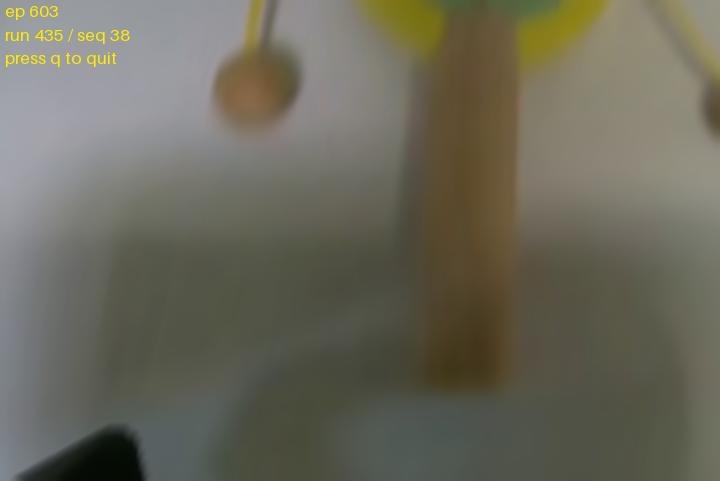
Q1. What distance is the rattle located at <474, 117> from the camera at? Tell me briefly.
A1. 0.120 m from the camera.

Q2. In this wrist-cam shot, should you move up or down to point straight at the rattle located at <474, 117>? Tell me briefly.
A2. The answer is up.

